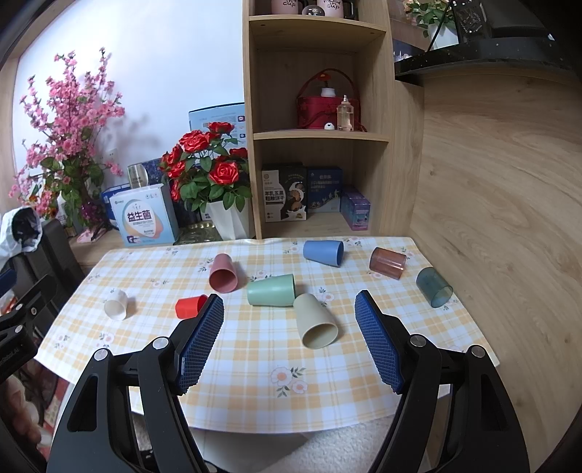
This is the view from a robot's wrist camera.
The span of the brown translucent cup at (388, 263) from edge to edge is 7.0 centimeters.
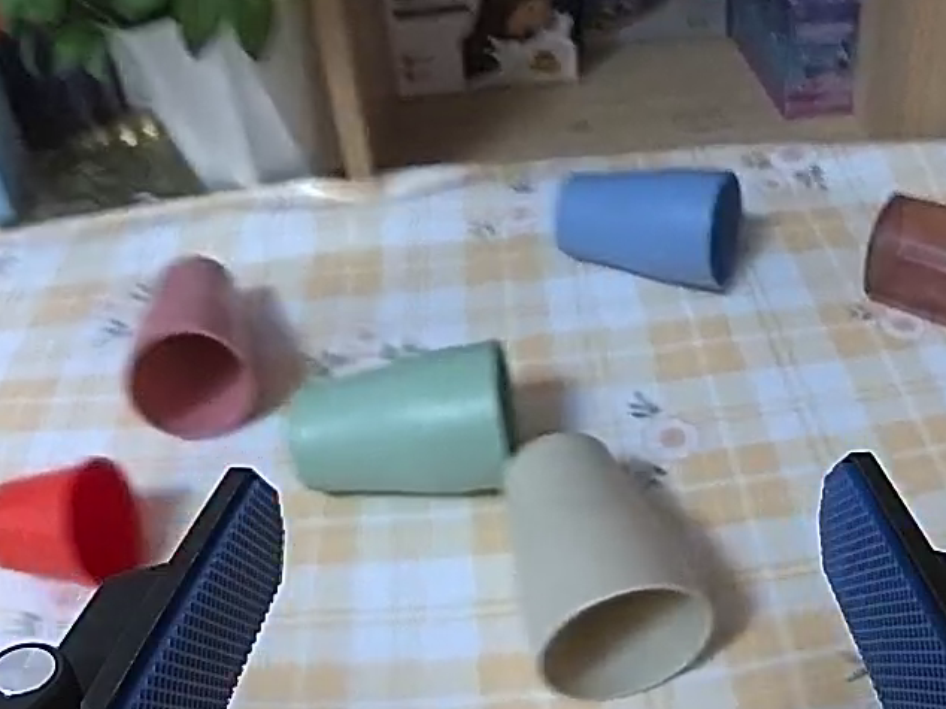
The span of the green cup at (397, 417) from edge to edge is 6.6 centimeters.
